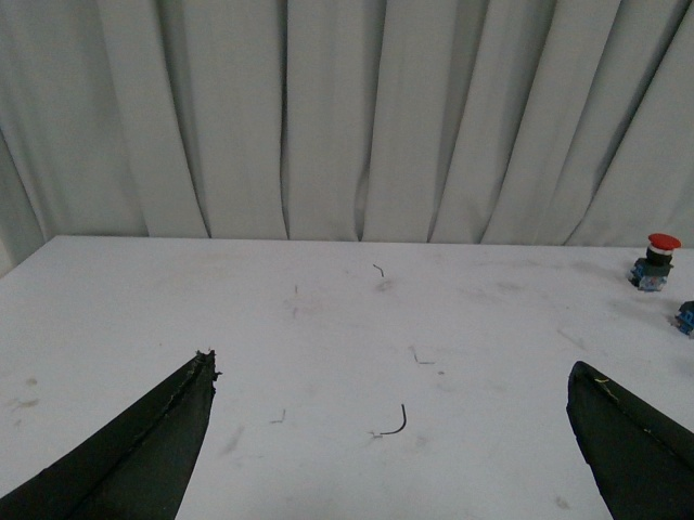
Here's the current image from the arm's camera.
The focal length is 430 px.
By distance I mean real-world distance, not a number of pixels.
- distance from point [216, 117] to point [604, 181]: 565 mm
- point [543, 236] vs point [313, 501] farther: point [543, 236]
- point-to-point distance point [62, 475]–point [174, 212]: 647 mm
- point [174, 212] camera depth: 660 mm
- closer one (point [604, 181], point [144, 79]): point [144, 79]
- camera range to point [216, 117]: 570 mm
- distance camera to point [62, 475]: 63 mm
